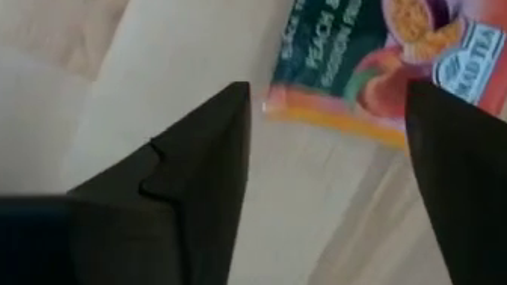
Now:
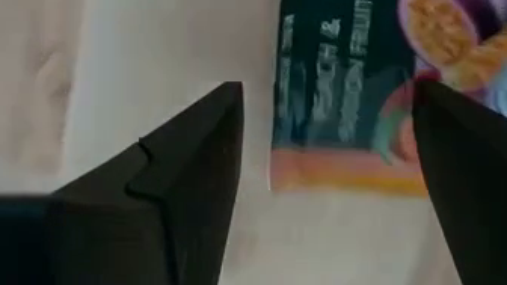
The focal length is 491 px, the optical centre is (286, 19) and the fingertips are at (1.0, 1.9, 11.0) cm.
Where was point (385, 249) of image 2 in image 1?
[336, 181]
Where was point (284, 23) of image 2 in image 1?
out of view
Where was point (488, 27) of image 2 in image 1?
[441, 21]
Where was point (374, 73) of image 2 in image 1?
[357, 39]
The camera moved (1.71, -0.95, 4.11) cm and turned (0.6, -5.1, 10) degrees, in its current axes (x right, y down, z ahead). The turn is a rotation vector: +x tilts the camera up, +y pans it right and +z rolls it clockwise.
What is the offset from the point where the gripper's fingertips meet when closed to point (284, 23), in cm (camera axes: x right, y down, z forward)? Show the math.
Same point in image 1: out of view, so can't triangulate
Estimated depth: about 11.3 cm
Right of the camera = (x - centre x) * depth / focal length = (284 - 286) * 11.3 / 491 = 0.0 cm
Down from the camera = (y - centre y) * depth / focal length = (23 - 19) * 11.3 / 491 = 0.1 cm
From the fingertips = (right, down, depth) - fingertips = (0.0, 0.1, 11.3) - (1.0, 1.9, 11.0) = (-1.0, -1.8, 0.3) cm
Between the fingers? maybe
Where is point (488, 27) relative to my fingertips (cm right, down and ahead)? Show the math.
Same point in image 1: (441, 21)
Lens distortion: small
Corrected for the turn = (441, 21) rotated by (-0.6, 5.1, -10) degrees = (489, -5)
Disparity in y = -5 - 27 = -32 px
Pixels from centre = -5 - 19 = -24 px
Depth = (focal length * move down - pixels from centre * move ahead) / disparity = (491 * (-0.95) - (-24) * 4.11) / (-32) = (-466.45 - (-98.64)) / (-32) = -367.81 / (-32) = 11.5 cm
Right of the camera = (x - centre x) * depth / focal length = (488 - 286) * 11.5 / 491 = 4.7 cm
Down from the camera = (y - centre y) * depth / focal length = (27 - 19) * 11.5 / 491 = 0.2 cm
From the fingertips = (right, down, depth) - fingertips = (4.7, 0.2, 11.5) - (1.0, 1.9, 11.0) = (3.7, -1.7, 0.5) cm
Between the fingers? maybe
